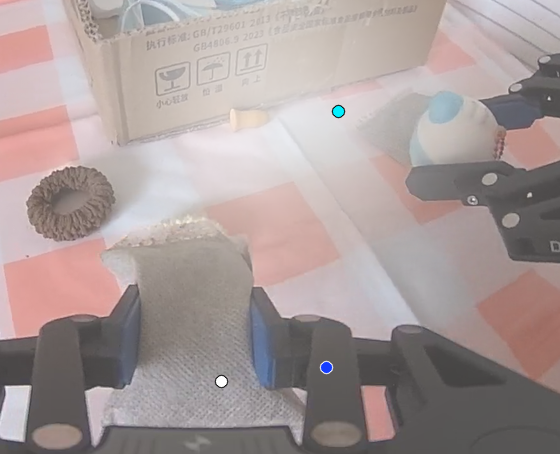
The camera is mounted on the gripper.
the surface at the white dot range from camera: 13 cm
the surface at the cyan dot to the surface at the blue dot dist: 26 cm
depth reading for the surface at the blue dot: 9 cm
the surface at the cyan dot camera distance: 32 cm
